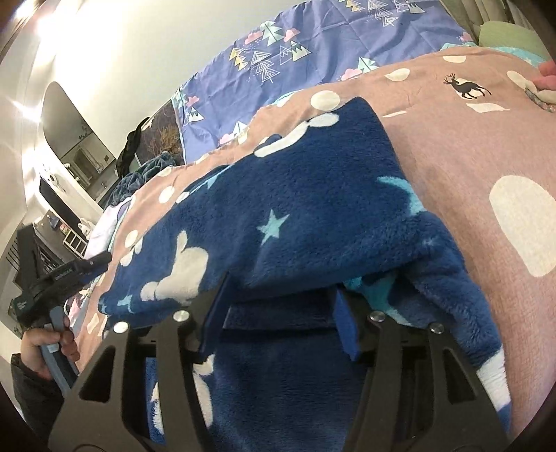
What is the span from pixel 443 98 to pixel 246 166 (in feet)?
1.256

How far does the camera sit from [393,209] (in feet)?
0.298

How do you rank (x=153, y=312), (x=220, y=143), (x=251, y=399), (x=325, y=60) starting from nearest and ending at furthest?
1. (x=251, y=399)
2. (x=153, y=312)
3. (x=325, y=60)
4. (x=220, y=143)

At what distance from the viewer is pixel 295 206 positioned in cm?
11.9

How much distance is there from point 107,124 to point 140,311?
1915 mm

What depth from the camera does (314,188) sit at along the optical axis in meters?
0.119

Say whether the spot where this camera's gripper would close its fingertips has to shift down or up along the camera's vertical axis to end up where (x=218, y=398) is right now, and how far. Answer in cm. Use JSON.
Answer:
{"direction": "down", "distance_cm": 6.4}

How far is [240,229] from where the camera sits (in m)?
0.135

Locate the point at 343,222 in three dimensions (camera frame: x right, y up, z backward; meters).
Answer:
(0.031, 0.000, -0.100)

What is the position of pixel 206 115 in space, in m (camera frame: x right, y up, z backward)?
(-0.351, 0.520, -0.914)

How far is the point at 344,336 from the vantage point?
0.077 m

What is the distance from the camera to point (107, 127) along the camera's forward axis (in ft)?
4.103

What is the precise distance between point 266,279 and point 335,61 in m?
0.868

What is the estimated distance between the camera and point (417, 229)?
7.8 centimetres

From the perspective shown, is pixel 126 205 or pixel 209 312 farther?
pixel 126 205

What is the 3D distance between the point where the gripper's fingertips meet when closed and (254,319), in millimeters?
28

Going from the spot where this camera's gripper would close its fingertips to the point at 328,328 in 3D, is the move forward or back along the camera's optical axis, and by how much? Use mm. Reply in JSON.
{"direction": "back", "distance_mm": 31}

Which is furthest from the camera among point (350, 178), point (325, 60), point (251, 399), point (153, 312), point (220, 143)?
point (220, 143)

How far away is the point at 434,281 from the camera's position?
7.4cm

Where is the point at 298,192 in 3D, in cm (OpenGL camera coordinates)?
(1.2, 1.7, -12.3)

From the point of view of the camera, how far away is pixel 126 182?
3.341ft

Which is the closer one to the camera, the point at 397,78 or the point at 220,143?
the point at 397,78

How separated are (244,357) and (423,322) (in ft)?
0.311

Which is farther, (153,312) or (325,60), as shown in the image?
(325,60)

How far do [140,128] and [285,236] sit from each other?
1458mm

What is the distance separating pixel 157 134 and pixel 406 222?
1.341m

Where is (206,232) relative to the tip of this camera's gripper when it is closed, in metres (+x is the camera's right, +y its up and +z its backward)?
(-0.054, 0.029, -0.025)
